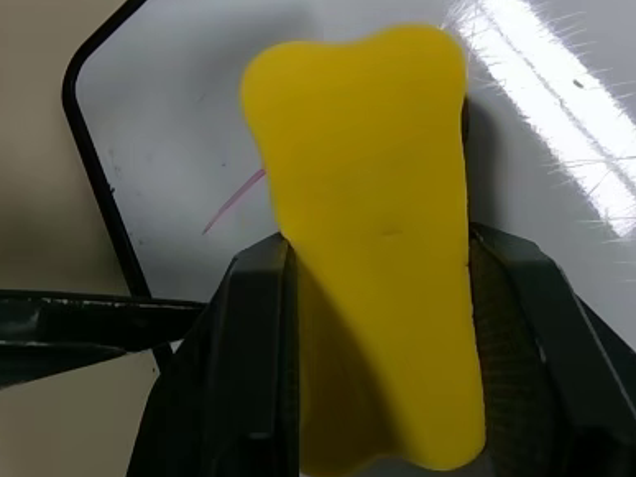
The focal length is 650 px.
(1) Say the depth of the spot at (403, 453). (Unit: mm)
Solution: 94 millimetres.
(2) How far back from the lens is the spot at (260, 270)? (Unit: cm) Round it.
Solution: 8 centimetres.
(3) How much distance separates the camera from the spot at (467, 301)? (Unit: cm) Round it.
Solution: 9 centimetres.
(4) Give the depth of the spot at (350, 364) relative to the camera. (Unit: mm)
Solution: 94 millimetres.
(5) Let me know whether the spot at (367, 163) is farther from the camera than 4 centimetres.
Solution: Yes.
